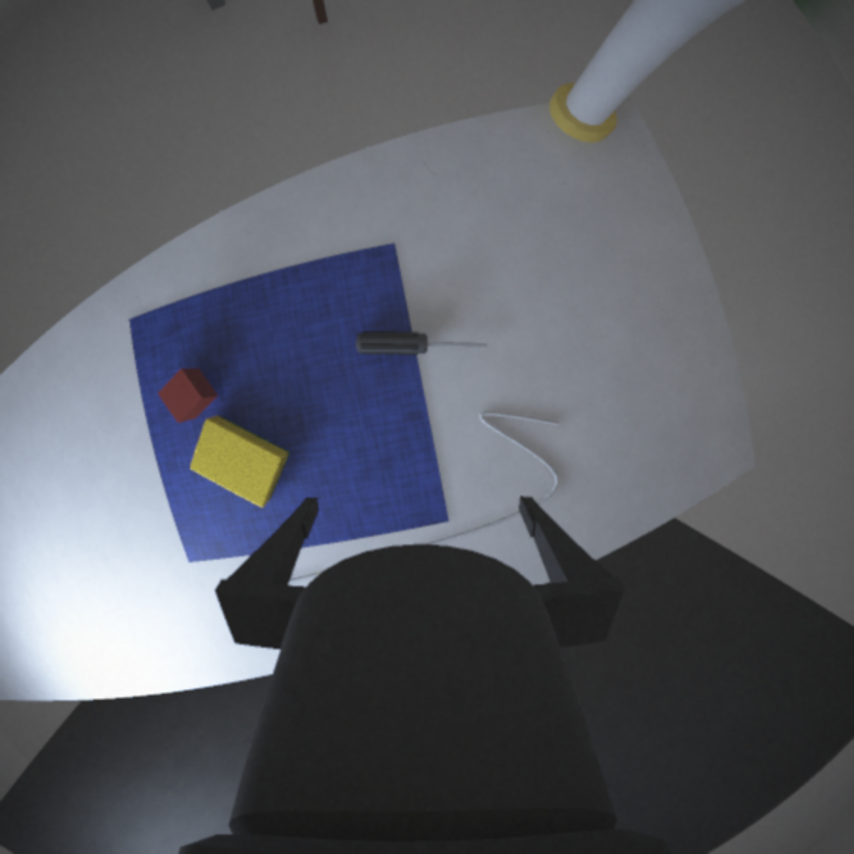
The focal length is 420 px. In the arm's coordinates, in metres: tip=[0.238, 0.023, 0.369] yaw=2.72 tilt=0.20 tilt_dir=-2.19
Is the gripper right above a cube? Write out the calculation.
Cube: pixel (188, 394)
Going straight down, the gripper lands at: (407, 415)
Gap right in the image: about -0.237 m
Gap up in the image: about 0.033 m
Image right, in the arm's axes = (cos(yaw), sin(yaw)) = (cos(2.72), sin(2.72)) = (-0.912, 0.409)
Image up, in the arm's axes = (-sin(yaw), cos(yaw)) = (-0.409, -0.912)
Move = gap right * image right + gap up * image up = -0.237 * (-0.912, 0.409) + 0.033 * (-0.409, -0.912) = (0.203, -0.127) m
New position = tip + move = (0.238, 0.023) + (0.203, -0.127) = (0.441, -0.104) m
Length of the move = sqrt(0.203^2 + (-0.127)^2) = 0.239 m
Lined up (within 0.02 m)? 0.239 >= 0.02, so no
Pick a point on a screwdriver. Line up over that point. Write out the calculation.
Screwdriver: pixel (401, 343)
Going straight down, the gripper lands at: (407, 415)
Gap right in the image: about -0.005 m
Gap up in the image: about 0.078 m
Image right, in the arm's axes = (cos(yaw), sin(yaw)) = (cos(2.72), sin(2.72)) = (-0.912, 0.409)
Image up, in the arm's axes = (-sin(yaw), cos(yaw)) = (-0.409, -0.912)
Move = gap right * image right + gap up * image up = -0.005 * (-0.912, 0.409) + 0.078 * (-0.409, -0.912) = (-0.027, -0.073) m
New position = tip + move = (0.238, 0.023) + (-0.027, -0.073) = (0.211, -0.050) m
Length of the move = sqrt((-0.027)^2 + (-0.073)^2) = 0.078 m
Lined up before the move (within 0.02 m)? 0.078 >= 0.02, so no
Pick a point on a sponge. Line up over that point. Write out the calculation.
Sponge: pixel (238, 459)
Going straight down, the gripper lands at: (407, 415)
Gap right in the image: about -0.185 m
Gap up in the image: about -0.041 m
Image right, in the arm's axes = (cos(yaw), sin(yaw)) = (cos(2.72), sin(2.72)) = (-0.912, 0.409)
Image up, in the arm's axes = (-sin(yaw), cos(yaw)) = (-0.409, -0.912)
Move = gap right * image right + gap up * image up = -0.185 * (-0.912, 0.409) + (-0.041) * (-0.409, -0.912) = (0.185, -0.038) m
New position = tip + move = (0.238, 0.023) + (0.185, -0.038) = (0.423, -0.015) m
Length of the move = sqrt(0.185^2 + (-0.038)^2) = 0.189 m
Lined up before the move (within 0.02 m)? 0.189 >= 0.02, so no
